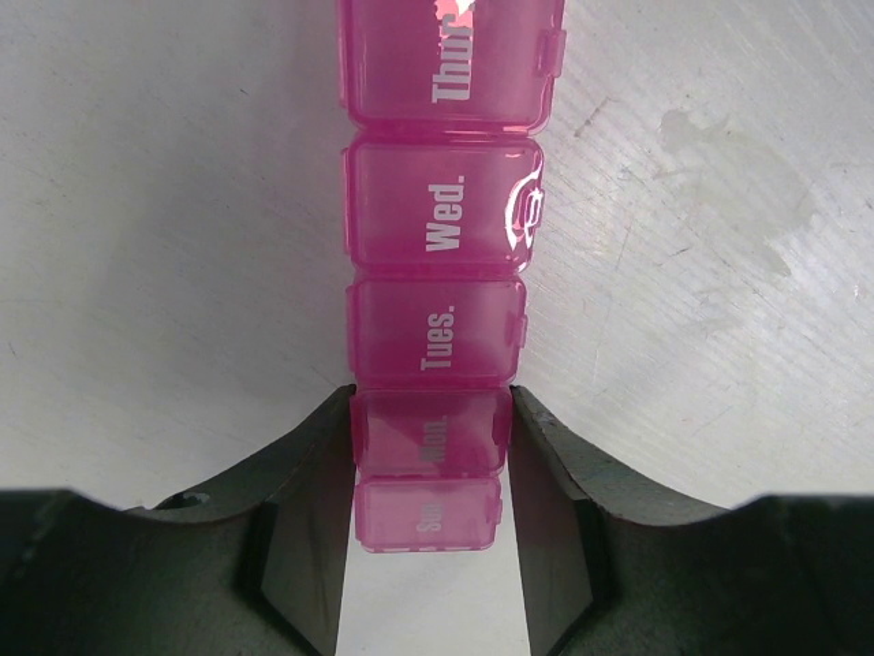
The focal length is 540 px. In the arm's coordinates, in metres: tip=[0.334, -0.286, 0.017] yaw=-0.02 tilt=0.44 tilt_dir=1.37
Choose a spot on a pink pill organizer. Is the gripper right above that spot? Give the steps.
Pink pill organizer: at (439, 205)
Where the gripper would land: (434, 398)
Gap right in the picture ≈ 0.000 m
Gap up in the picture ≈ 0.057 m
Picture right, in the arm's axes = (cos(yaw), sin(yaw)) = (cos(-0.02), sin(-0.02)) = (1.000, -0.020)
Picture up, in the arm's axes = (-sin(yaw), cos(yaw)) = (0.020, 1.000)
Move = gap right × picture right + gap up × picture up = 0.000 × (1.000, -0.020) + 0.057 × (0.020, 1.000) = (0.001, 0.057) m
New position = tip + move = (0.334, -0.286) + (0.001, 0.057) = (0.335, -0.229) m
Length of the move = √(0.001² + 0.057²) = 0.057 m
Lined up (within 0.02 m)? 0.057 ≥ 0.02, so no
